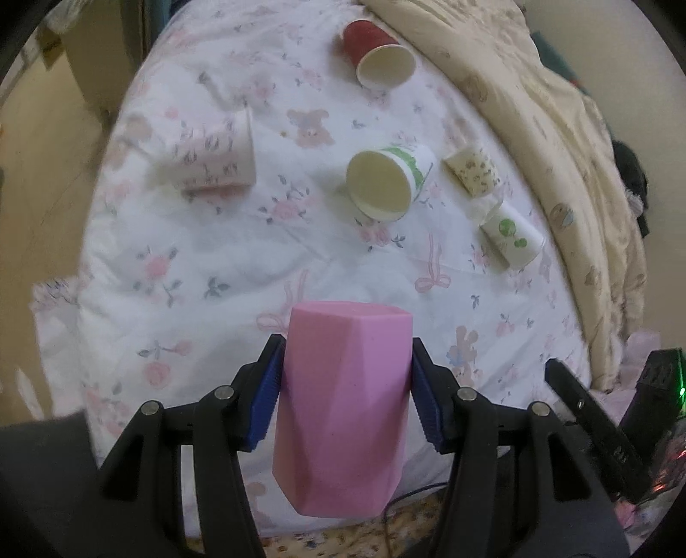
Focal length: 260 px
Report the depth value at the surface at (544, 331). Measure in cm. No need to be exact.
roughly 34 cm

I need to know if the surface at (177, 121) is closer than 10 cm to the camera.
nope

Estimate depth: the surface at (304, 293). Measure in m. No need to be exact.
roughly 0.22 m

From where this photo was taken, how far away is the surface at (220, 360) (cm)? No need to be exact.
roughly 18 cm

